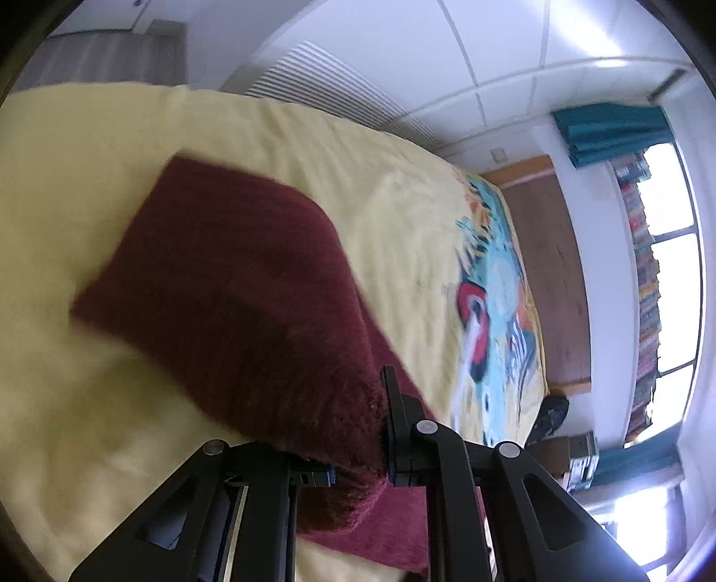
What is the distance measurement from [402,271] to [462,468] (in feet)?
0.689

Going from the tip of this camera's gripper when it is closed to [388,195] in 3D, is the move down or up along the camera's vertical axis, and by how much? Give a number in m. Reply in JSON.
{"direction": "up", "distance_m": 0.144}

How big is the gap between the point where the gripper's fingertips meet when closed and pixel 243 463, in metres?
0.075

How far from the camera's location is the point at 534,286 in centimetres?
135.2

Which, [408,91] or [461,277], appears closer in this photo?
[461,277]

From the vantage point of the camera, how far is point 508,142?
123.8cm

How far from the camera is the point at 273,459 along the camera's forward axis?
68mm

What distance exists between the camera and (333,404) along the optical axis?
8.1cm

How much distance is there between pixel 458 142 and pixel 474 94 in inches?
24.64

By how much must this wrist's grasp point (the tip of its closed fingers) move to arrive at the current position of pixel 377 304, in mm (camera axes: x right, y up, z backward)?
(14, 32, -84)

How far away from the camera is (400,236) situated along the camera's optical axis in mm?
271

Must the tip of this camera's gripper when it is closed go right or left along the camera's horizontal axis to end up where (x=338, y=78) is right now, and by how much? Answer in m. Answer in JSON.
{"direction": "left", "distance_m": 0.056}

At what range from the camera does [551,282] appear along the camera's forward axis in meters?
1.301

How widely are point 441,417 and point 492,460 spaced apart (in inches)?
8.43

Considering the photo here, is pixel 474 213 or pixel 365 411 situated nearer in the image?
pixel 365 411

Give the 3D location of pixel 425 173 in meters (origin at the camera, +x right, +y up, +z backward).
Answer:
(0.106, 0.206, -0.404)

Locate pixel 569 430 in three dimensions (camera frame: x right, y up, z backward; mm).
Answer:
(1608, -989, -1475)

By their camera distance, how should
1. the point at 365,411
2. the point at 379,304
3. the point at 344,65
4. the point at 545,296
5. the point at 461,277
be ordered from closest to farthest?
1. the point at 365,411
2. the point at 379,304
3. the point at 461,277
4. the point at 344,65
5. the point at 545,296

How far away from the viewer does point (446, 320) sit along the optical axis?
32.3 centimetres

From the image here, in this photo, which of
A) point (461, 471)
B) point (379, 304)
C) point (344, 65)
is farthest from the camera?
point (344, 65)

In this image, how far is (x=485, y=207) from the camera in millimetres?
860

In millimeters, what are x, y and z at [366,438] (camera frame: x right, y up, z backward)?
(2, -42, -77)

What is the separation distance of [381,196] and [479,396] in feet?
1.087

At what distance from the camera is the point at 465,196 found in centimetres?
63.3

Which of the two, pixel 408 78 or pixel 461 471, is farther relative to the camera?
pixel 408 78

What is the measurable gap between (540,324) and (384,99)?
56.48 inches

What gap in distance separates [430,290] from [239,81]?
1.855 feet
